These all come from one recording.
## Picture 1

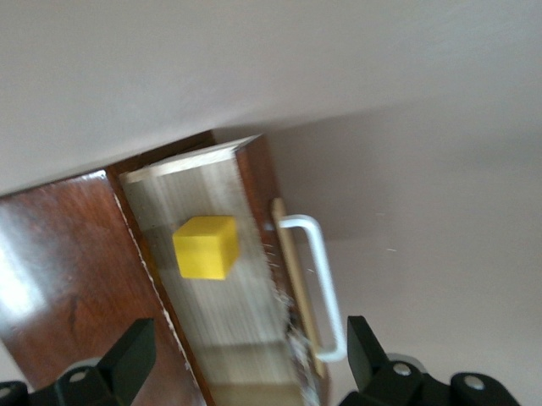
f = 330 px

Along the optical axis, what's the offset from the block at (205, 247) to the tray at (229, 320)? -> 7.8 centimetres
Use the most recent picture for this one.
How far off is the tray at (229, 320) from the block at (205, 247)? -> 12.4 centimetres
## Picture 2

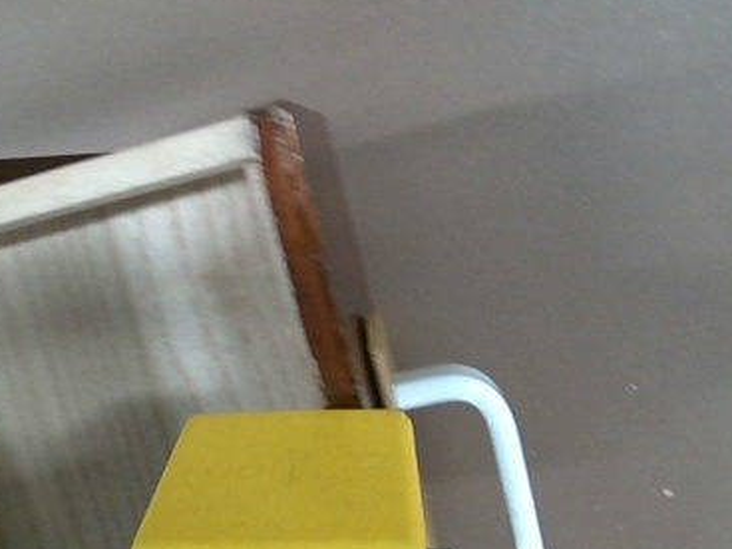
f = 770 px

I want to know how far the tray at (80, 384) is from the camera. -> 23.5 centimetres
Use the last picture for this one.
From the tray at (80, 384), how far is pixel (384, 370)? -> 9.8 centimetres
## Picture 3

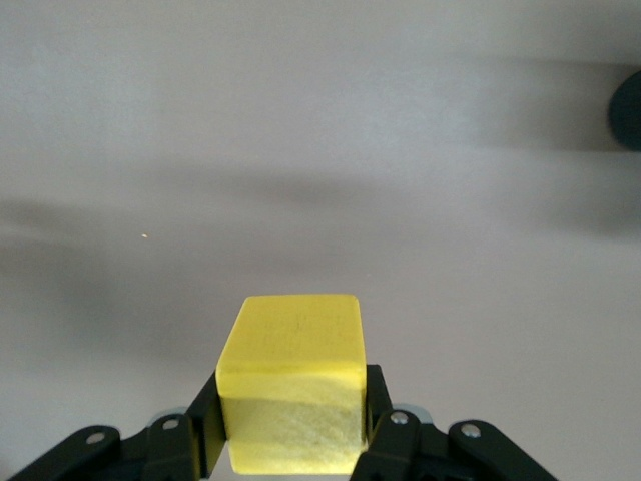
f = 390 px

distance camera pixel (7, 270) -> 57.0 centimetres
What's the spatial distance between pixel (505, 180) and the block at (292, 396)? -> 45.0 centimetres
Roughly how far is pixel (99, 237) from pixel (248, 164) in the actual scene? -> 24.3 centimetres
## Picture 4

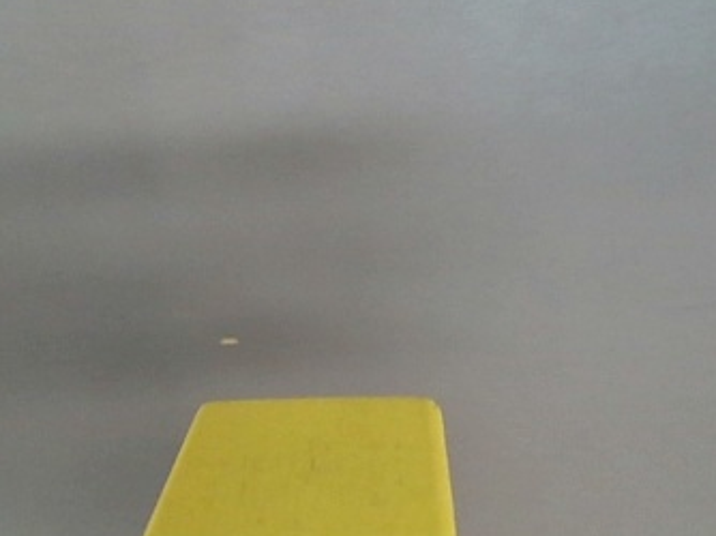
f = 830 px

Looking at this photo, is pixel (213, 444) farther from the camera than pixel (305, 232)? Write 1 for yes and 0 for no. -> 0
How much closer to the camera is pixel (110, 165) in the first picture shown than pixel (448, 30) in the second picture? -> 7.4 centimetres
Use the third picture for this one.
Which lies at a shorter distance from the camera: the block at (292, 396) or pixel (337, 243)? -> the block at (292, 396)
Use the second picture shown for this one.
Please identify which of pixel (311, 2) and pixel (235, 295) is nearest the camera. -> pixel (235, 295)
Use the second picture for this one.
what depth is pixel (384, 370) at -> 20.6 centimetres
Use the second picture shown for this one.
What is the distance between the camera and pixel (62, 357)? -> 23.4 centimetres
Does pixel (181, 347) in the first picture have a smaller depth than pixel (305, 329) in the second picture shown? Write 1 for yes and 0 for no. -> 0
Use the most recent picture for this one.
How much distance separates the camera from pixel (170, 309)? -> 48.1 centimetres
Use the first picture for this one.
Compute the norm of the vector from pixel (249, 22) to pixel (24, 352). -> 46.1 centimetres
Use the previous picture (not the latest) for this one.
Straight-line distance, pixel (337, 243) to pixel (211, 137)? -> 21.3 centimetres
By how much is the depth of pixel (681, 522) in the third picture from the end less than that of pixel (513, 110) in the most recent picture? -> 7.0 centimetres
